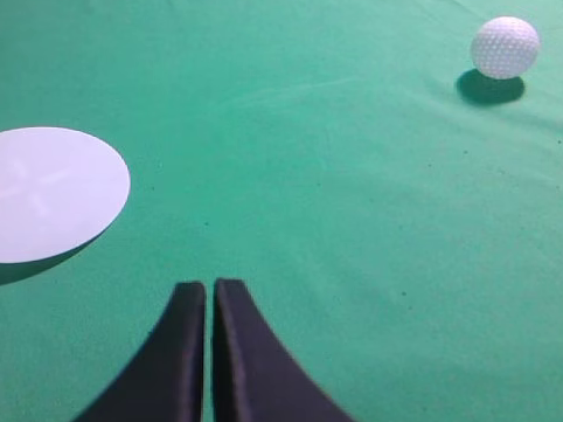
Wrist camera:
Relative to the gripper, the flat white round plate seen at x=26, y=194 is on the left.
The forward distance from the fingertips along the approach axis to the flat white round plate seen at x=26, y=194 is 0.21 meters.
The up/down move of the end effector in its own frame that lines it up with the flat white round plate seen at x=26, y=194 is 0.06 meters down.
